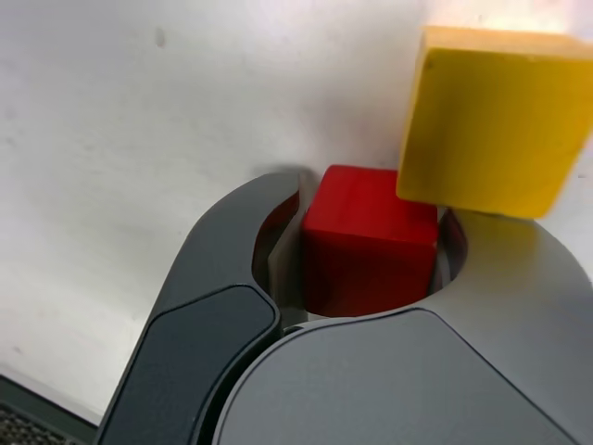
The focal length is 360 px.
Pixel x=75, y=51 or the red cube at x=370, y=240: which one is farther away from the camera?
Pixel x=75, y=51.

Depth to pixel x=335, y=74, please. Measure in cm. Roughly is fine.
12 centimeters.

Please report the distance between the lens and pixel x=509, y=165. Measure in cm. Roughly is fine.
8 centimeters.

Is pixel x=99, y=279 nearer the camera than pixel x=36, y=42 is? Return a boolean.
False

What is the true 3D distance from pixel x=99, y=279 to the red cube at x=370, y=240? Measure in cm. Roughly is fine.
18 centimeters.

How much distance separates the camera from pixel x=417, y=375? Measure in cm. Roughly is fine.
6 centimeters.

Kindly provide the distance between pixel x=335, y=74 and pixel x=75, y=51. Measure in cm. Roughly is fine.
10 centimeters.

